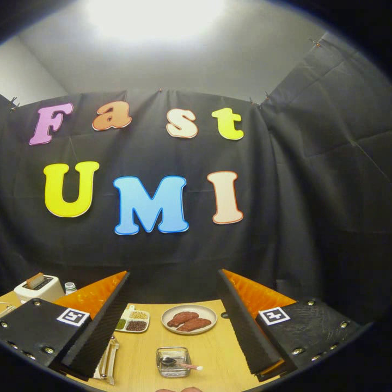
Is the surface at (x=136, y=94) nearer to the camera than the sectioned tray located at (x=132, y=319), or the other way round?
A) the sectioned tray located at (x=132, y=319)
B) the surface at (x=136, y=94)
A
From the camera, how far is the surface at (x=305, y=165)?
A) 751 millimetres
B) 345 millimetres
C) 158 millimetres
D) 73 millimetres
A
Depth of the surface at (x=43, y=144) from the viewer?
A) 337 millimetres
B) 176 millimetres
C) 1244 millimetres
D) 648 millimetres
D
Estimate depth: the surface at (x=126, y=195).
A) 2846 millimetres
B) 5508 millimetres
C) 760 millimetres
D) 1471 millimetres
C
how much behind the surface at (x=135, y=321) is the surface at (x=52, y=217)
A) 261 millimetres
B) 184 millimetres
B
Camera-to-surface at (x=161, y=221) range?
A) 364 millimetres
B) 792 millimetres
B
